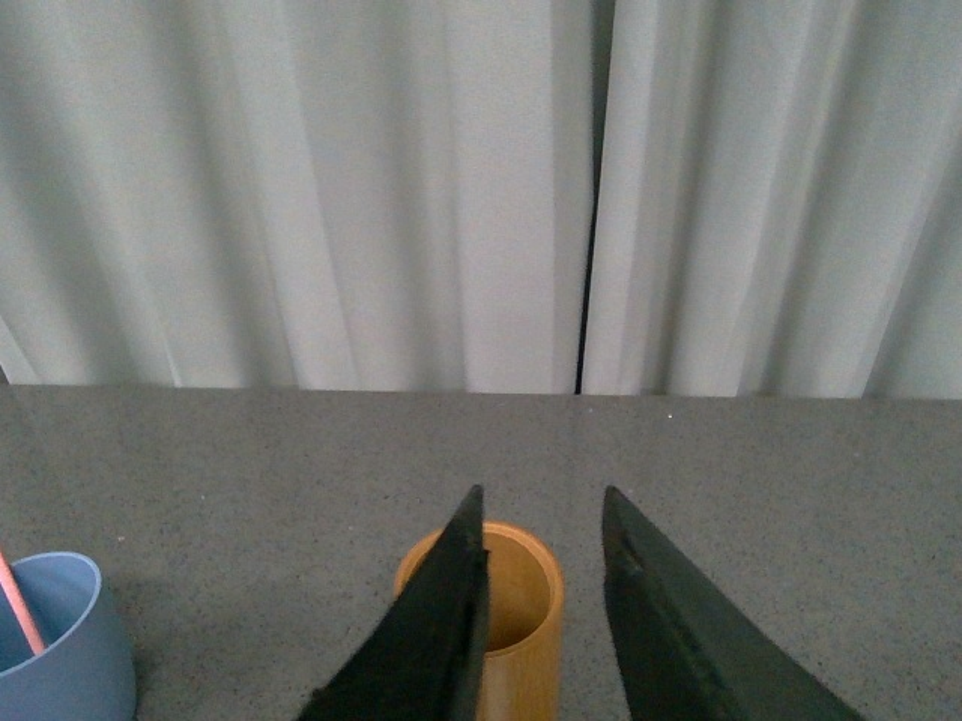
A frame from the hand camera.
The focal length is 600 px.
Operator: Determine the axial distance between the fingertips and the holder at (519, 592).
A) 2.7 cm
B) 8.2 cm
C) 14.2 cm
D) 4.7 cm
Robot: C
Operator: Up or down from the gripper's aim in the wrist cam: how far to the holder at (519, 592)?
A) down by 19.6 cm
B) up by 19.6 cm
Robot: A
